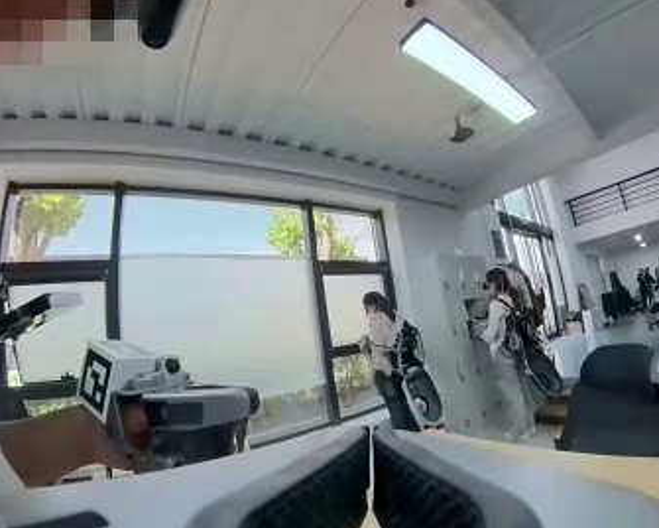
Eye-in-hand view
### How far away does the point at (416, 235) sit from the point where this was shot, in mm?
3146 millimeters

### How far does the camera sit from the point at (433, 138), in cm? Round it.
252 centimeters

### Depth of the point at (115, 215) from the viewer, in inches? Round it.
81 inches

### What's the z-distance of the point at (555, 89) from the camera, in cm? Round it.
158 centimeters

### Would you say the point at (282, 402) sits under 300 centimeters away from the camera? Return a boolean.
true

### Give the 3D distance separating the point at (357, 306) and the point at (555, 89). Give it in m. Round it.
2.49 meters

